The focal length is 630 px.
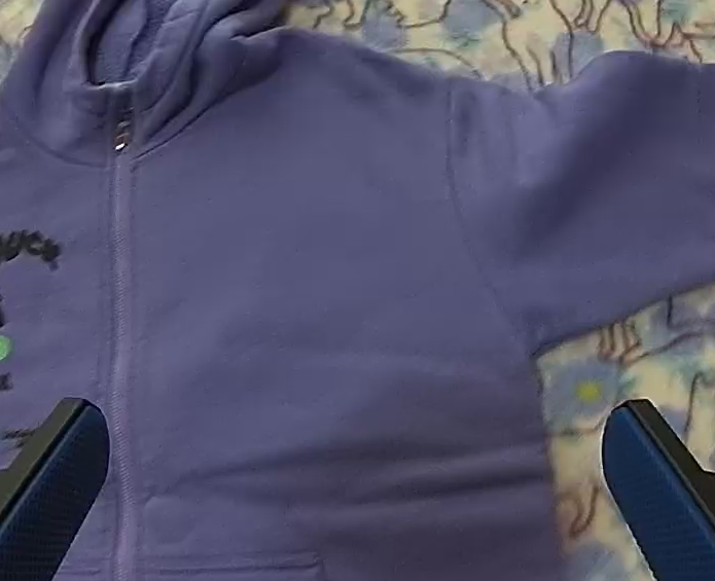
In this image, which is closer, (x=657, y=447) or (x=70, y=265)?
(x=657, y=447)

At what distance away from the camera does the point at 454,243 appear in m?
0.39

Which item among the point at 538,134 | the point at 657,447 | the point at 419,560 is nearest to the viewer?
the point at 657,447

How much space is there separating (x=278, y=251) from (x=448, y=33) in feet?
0.70

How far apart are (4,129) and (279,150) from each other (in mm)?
220

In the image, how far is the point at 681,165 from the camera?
392mm

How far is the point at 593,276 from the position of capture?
37.9cm

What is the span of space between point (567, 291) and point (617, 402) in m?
0.08

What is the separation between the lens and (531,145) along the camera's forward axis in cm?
39.5

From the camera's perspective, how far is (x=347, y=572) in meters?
0.34

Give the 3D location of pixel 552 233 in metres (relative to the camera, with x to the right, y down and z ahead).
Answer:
(0.123, -0.034, 0.385)

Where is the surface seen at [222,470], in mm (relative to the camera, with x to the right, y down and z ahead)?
(-79, 107, 361)

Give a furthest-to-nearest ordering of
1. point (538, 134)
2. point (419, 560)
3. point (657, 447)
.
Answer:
point (538, 134)
point (419, 560)
point (657, 447)

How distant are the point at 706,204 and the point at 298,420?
0.997ft

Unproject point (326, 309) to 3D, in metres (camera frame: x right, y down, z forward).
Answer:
(-0.019, 0.011, 0.385)

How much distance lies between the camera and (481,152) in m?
0.41

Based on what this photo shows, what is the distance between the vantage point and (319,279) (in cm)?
39.1

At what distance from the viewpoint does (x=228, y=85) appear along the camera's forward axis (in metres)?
0.42

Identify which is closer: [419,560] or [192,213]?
[419,560]

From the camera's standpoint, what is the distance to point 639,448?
9.8 centimetres

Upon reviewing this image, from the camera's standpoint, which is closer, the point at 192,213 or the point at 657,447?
the point at 657,447

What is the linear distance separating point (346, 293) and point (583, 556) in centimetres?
21.7

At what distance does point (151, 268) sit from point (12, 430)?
14.7 centimetres
